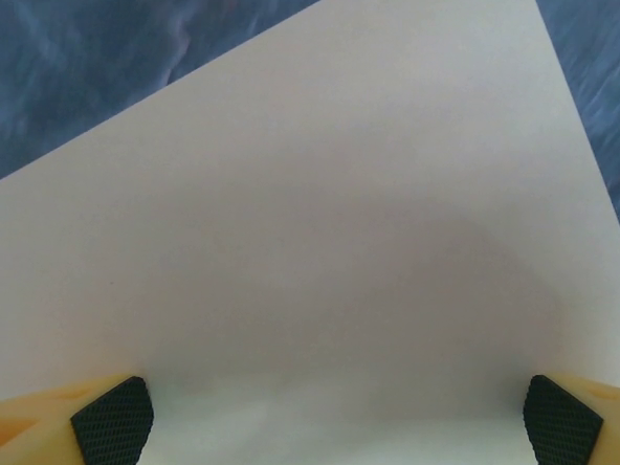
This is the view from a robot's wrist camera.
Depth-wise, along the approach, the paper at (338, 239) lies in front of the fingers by 0.8 cm.
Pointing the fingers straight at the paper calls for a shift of 0.0 cm right and 3.4 cm up.
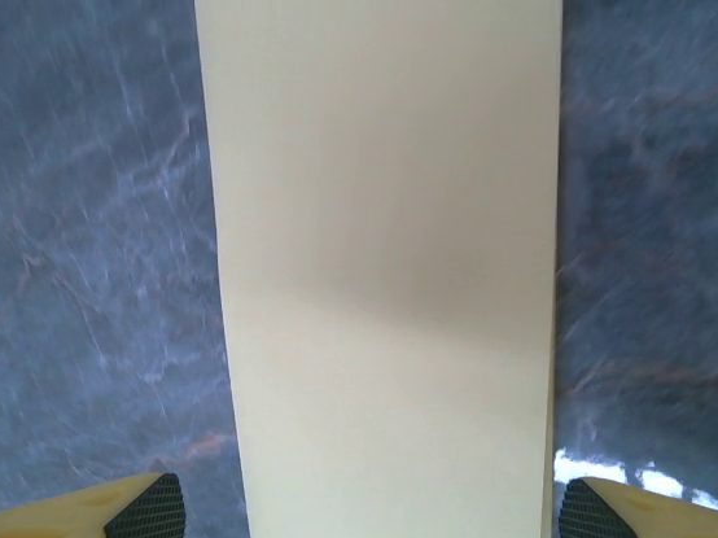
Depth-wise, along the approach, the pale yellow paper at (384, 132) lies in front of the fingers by 5.8 cm.
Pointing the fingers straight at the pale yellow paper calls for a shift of 0.3 cm right and 5.7 cm up.
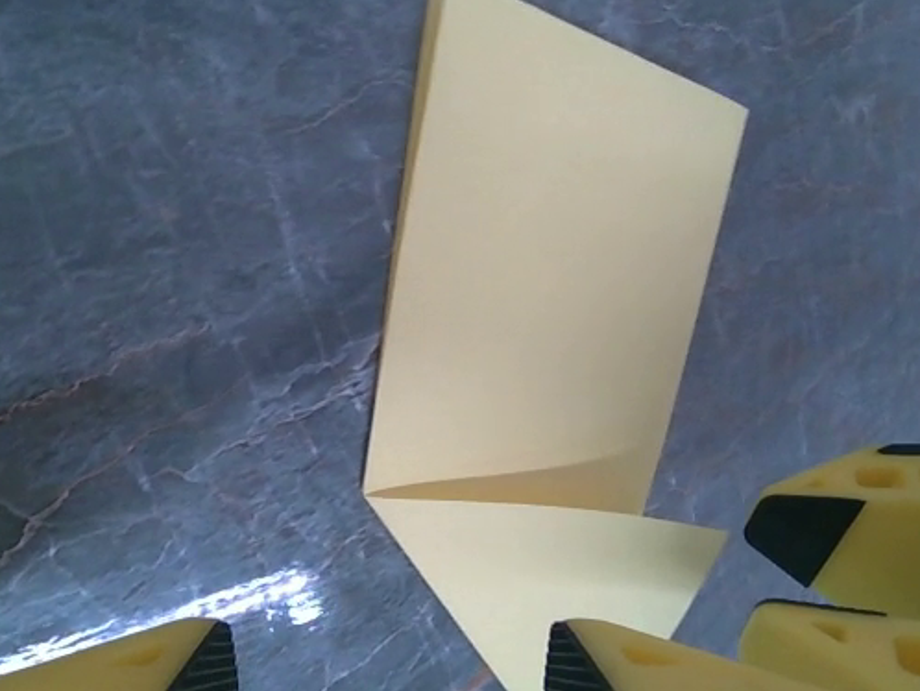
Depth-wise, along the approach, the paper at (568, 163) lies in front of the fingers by 10.1 cm.
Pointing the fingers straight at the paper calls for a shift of 4.0 cm right and 4.5 cm up.
